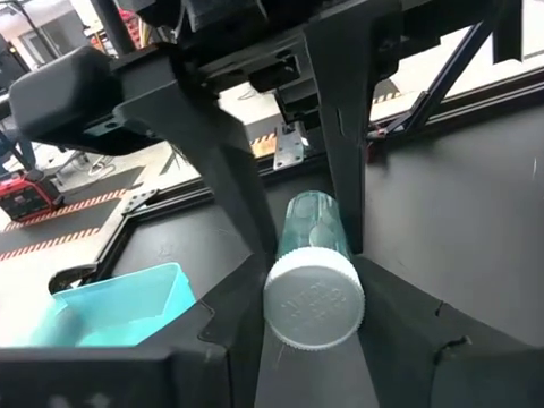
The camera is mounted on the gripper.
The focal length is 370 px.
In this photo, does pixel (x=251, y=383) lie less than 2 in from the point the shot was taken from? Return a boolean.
False
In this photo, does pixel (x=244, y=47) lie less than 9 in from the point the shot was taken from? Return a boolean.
True
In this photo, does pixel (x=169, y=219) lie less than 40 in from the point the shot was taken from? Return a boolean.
True
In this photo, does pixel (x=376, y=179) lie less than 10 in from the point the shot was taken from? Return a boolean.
False
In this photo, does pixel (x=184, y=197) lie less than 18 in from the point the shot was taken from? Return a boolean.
False
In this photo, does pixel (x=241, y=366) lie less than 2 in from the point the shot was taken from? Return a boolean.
False
